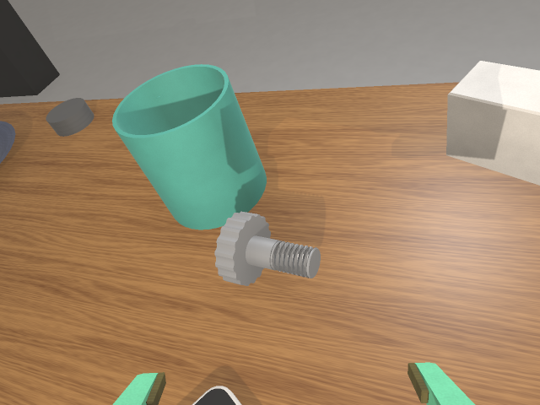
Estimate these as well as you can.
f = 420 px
Q: How long is a straight line from the fingertips to the mug? Give it in centimeters.
A: around 17.9 centimetres
Q: State the lateral offset of the spot at pixel column 454, row 225 with respect to the gripper tips. Give it in centimeters.
A: right 11.5 centimetres
Q: Is the bolt at column 259, row 251 on the left or right of the gripper as seen in the photo?
A: left
